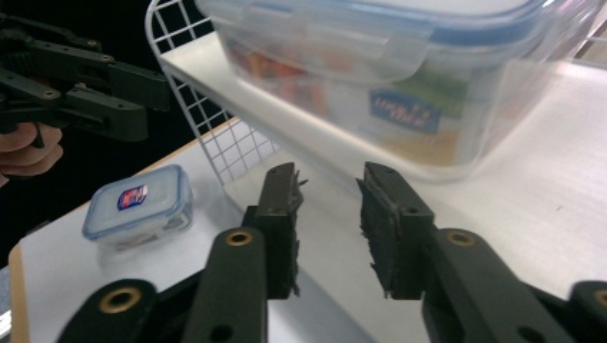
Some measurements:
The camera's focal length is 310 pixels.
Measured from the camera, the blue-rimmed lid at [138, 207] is 380 mm away.
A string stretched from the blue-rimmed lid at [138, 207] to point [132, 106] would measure 239 mm.
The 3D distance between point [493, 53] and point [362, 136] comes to 77 mm.
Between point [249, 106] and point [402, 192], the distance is 148 mm.
